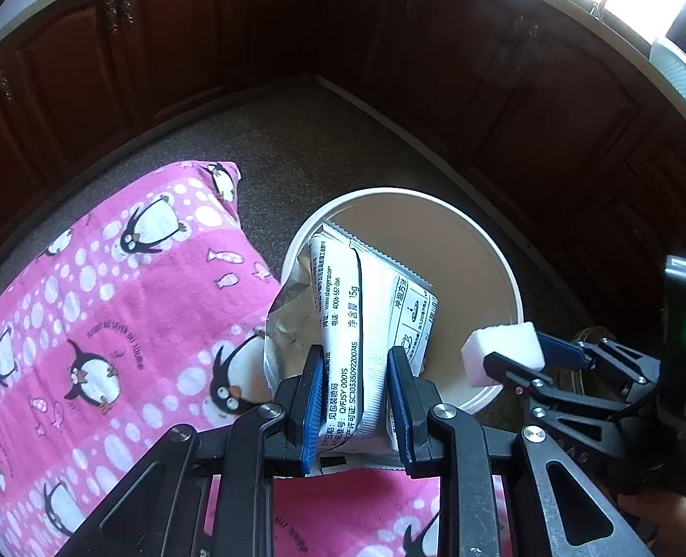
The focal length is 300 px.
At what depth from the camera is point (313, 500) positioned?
12.5 centimetres

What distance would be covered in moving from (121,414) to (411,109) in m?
1.147

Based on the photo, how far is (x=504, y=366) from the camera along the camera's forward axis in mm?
168

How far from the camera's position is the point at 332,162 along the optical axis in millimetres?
991

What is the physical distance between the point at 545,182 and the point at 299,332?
914 mm

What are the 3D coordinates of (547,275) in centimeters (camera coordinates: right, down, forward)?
(72.1, -1.4, 88.5)

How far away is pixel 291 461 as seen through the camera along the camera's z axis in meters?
0.064

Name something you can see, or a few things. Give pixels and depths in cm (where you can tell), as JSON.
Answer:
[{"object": "white trash bucket", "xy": [501, 268], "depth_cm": 32.5}, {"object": "pink penguin-print cloth", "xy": [93, 317]}]

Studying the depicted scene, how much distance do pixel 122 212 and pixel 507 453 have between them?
0.274m

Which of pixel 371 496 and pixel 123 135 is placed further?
pixel 123 135

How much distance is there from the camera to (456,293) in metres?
0.408

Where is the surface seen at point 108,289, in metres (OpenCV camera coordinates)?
(-0.164, 0.007, 0.161)

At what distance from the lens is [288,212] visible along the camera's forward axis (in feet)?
2.872

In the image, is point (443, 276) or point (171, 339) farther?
point (443, 276)

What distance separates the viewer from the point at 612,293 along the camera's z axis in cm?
68.8

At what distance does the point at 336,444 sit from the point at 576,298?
3.591 ft

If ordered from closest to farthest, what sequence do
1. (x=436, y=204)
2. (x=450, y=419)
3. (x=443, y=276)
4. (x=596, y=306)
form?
(x=450, y=419) < (x=436, y=204) < (x=443, y=276) < (x=596, y=306)

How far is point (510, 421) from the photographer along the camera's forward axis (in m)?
0.638
